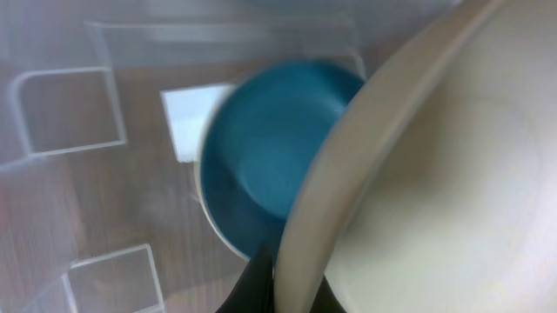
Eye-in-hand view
Measure the straight-line distance from the point at (412, 246) to the point at (205, 269). Use cm. 24.0
Give an estimate of the distance between the point at (97, 146) and the point at (13, 103). Use cm. 7.1
Estimate depth: the point at (532, 225). Use cm. 14.4
What's the depth to the point at (412, 246), in cm? 12.6
